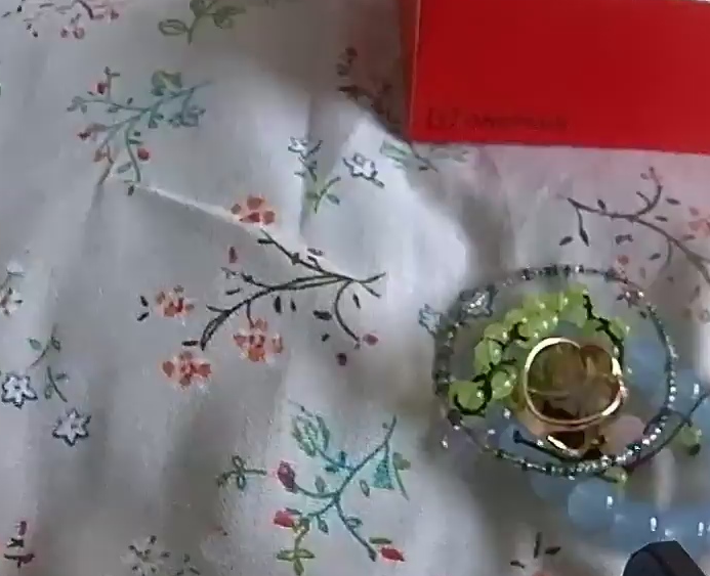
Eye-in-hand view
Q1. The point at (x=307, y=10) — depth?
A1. around 24.1 centimetres

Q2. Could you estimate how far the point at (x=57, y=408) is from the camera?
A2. around 16.5 centimetres

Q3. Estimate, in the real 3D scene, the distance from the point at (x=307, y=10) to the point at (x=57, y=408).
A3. around 15.4 centimetres

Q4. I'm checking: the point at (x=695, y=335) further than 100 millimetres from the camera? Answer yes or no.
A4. yes

